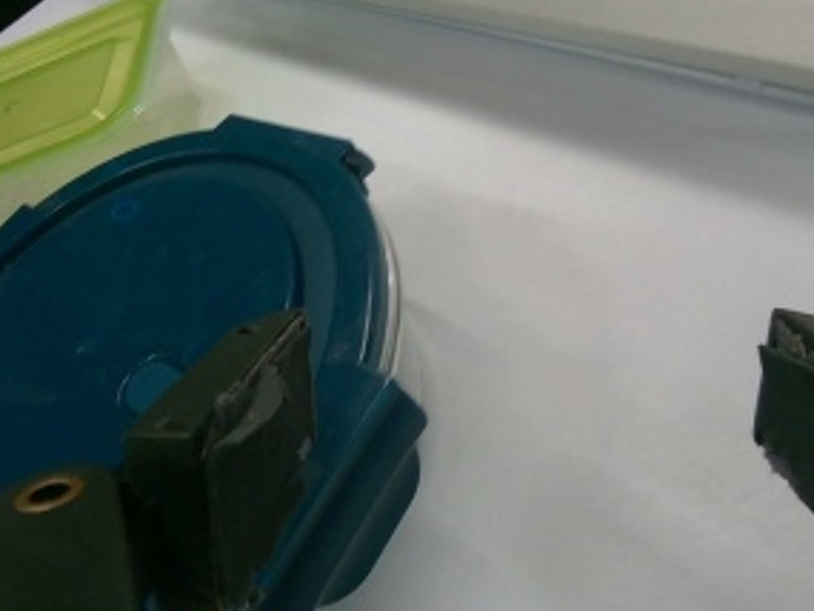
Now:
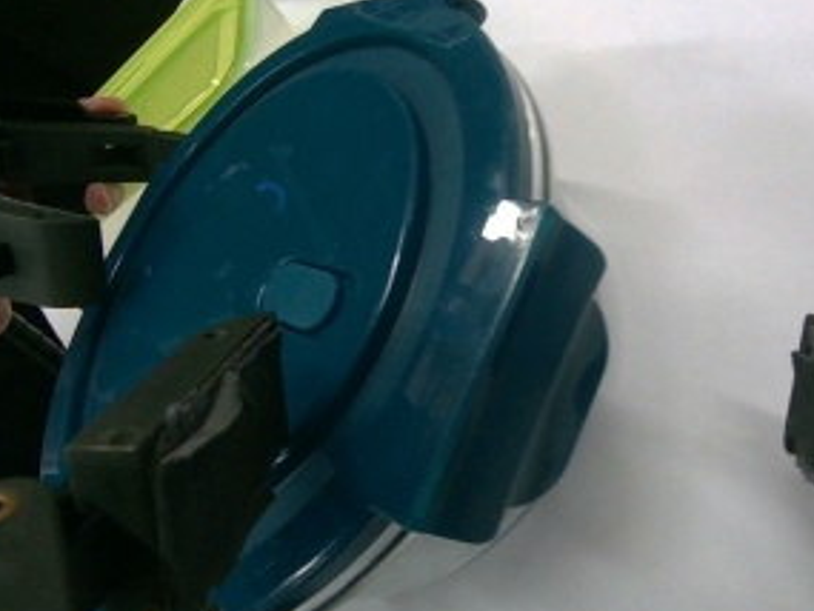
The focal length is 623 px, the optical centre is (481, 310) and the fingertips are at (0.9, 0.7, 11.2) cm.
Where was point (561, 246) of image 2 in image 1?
[393, 413]
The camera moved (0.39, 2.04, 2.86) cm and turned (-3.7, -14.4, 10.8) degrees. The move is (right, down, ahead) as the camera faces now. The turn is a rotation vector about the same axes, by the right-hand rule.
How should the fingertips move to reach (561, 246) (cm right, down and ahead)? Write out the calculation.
In image 1: (393, 413)
Lens distortion: small
Corrected for the turn = (393, 413) rotated by (3.7, 14.4, -10.8) degrees = (567, 372)
Parallax in y = 372 - 246 = 126 px
Pixels from centre = 372 - 310 = 62 px
Depth = (focal length * move down - pixels from centre * move ahead) / parallax = (623 * 2.04 - 62 * 2.86) / 126 = (1270.92 - 177.32) / 126 = 1093.6 / 126 = 8.7 cm
Right of the camera = (x - centre x) * depth / focal length = (561 - 481) * 8.7 / 623 = 1.1 cm
Down from the camera = (y - centre y) * depth / focal length = (246 - 310) * 8.7 / 623 = -0.9 cm
Offset = (right, down, depth) - fingertips = (1.1, -0.9, 8.7) - (0.9, 0.7, 11.2) = (0.2, -1.6, -2.5) cm
Between the fingers? no
